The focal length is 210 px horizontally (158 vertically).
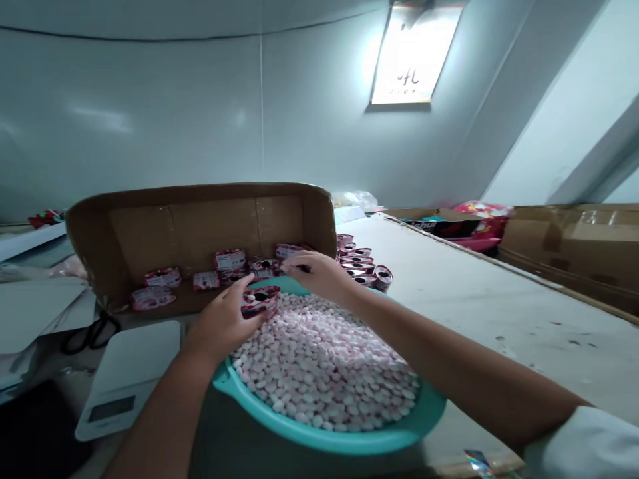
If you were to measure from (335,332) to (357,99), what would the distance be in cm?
131.1

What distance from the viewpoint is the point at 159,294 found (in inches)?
16.14

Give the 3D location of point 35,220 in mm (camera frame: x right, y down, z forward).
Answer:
(-1255, -117, 619)

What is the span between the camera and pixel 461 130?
4.660 ft

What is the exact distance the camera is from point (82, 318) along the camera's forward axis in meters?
0.281

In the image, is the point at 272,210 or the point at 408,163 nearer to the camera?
the point at 272,210

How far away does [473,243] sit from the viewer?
1.505 metres

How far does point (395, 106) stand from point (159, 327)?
1537 millimetres

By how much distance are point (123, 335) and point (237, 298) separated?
0.274 m

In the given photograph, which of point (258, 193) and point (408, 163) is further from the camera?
point (408, 163)

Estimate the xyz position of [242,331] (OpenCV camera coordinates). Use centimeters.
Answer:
(-10.3, 16.5, 26.6)

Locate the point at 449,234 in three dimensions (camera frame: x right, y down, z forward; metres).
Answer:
(0.687, -0.043, 1.443)

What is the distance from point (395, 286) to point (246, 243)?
0.427m

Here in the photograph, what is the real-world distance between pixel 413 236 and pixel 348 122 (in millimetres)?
815

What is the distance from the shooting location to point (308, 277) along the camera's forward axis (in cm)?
33.1

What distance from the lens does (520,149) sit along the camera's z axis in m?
1.603

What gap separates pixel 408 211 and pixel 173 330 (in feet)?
5.390

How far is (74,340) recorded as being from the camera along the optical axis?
0.984 feet

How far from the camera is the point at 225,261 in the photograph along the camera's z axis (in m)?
0.543

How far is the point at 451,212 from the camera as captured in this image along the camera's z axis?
5.628 ft
